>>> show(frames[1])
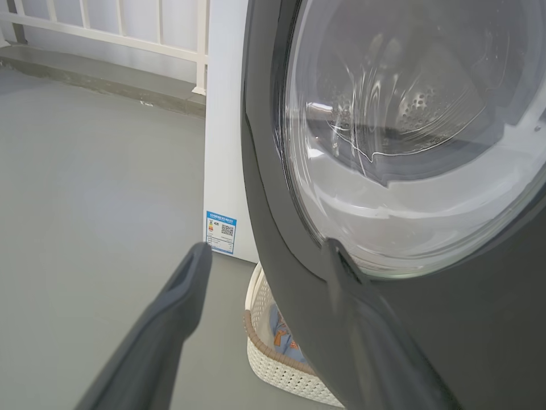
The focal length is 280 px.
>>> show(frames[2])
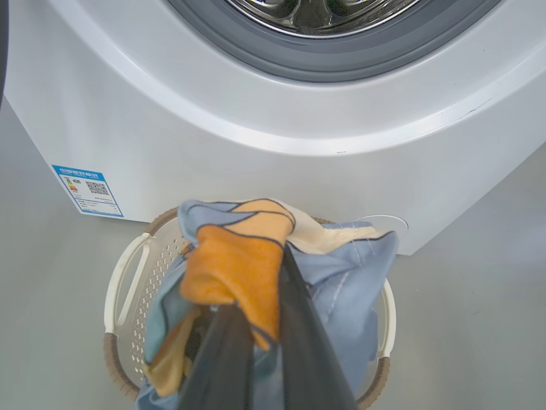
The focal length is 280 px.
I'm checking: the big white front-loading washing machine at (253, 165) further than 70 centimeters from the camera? No.
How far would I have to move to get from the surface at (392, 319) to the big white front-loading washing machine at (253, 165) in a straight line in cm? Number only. 22
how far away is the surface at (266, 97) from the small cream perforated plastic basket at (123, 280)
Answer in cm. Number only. 23
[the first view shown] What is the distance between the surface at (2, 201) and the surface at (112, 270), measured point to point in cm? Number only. 37
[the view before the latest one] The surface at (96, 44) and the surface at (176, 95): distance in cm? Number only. 51
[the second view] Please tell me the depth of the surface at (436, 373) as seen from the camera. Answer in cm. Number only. 41
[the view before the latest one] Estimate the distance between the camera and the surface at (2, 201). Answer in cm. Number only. 65
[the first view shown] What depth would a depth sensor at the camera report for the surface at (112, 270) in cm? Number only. 57
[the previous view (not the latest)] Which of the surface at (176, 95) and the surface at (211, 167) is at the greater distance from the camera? surface at (176, 95)
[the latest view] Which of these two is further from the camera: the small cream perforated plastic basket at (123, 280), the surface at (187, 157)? surface at (187, 157)
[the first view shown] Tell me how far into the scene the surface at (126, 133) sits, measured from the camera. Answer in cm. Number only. 100
